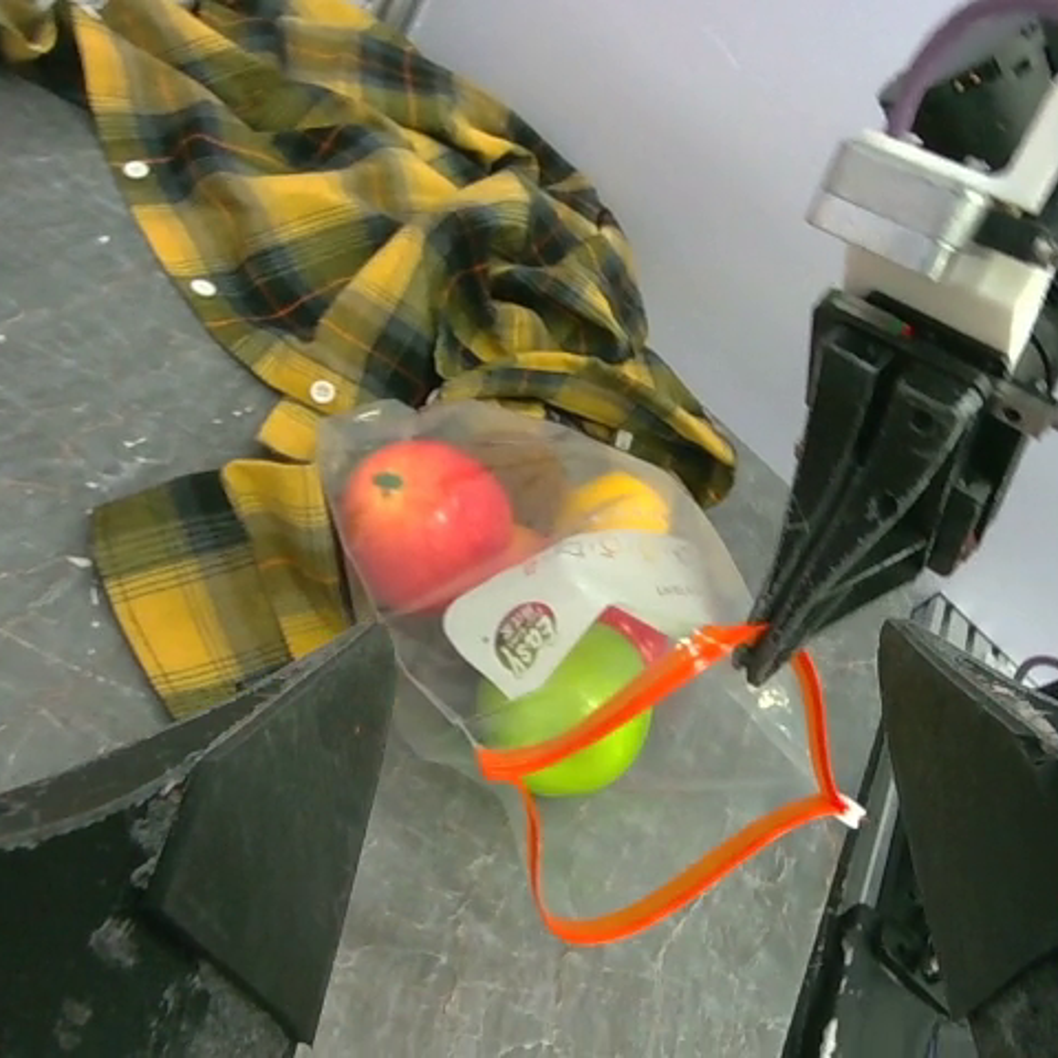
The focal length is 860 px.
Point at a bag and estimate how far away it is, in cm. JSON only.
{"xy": [556, 594], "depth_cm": 29.3}
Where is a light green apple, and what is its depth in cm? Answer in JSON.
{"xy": [600, 666], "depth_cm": 28.5}
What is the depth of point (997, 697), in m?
0.107
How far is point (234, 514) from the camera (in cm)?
35.5
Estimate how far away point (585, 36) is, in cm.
72.8
